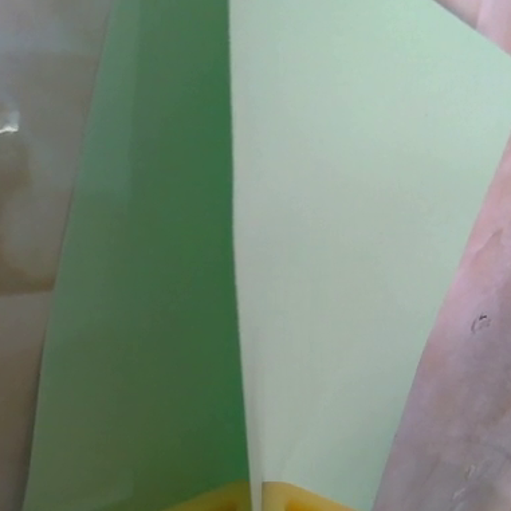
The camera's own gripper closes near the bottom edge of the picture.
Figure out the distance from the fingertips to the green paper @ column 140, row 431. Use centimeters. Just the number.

2.6

